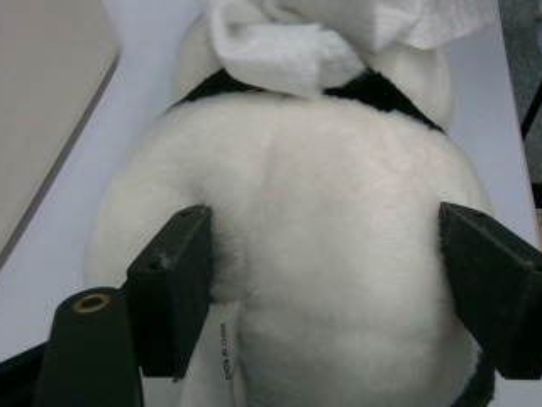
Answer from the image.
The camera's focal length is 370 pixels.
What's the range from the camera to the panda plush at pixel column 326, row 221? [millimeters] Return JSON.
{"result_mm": 103}
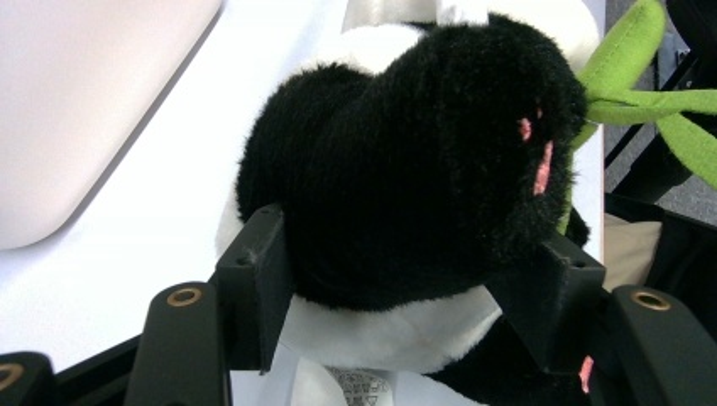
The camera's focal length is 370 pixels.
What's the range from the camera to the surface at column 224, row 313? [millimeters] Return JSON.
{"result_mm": 69}
